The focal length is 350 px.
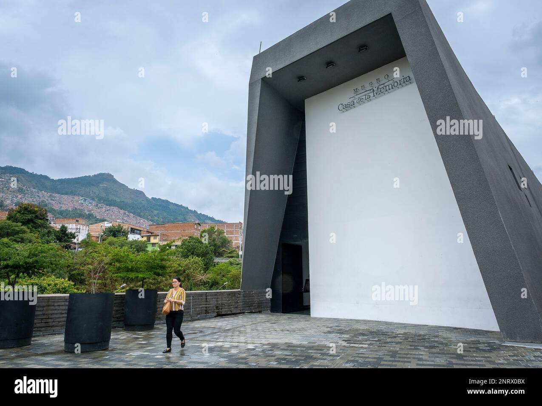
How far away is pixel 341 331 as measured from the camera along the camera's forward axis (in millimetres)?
9422

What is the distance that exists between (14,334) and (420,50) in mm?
11054

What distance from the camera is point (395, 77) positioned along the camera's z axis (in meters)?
12.3

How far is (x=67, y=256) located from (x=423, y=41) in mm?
27827

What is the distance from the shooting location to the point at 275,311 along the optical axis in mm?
14938

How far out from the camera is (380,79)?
12800 millimetres

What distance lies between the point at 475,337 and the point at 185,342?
669 cm

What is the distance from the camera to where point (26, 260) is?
43.4ft

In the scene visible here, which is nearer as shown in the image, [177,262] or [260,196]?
[260,196]

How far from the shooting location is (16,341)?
6.55 m

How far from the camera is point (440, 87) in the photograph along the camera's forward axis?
8.49 m

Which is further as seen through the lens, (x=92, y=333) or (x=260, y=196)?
(x=260, y=196)

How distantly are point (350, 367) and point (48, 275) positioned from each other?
16966mm

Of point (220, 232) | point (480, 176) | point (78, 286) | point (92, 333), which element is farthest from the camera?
point (220, 232)

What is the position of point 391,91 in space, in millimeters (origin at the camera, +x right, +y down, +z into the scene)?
(4308, -3998, 12442)

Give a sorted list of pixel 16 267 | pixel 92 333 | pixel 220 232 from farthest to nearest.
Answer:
pixel 220 232
pixel 16 267
pixel 92 333

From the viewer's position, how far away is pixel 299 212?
49.5ft

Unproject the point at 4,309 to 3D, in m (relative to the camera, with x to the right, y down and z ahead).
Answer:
(-4.97, 2.00, 6.47)

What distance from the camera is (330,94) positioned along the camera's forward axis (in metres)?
14.3

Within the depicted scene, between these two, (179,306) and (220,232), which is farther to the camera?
(220,232)

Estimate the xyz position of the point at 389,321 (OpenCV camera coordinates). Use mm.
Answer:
(3876, 3888, 11392)

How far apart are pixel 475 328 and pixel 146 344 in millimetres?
8737

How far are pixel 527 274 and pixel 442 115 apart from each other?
13.1 ft
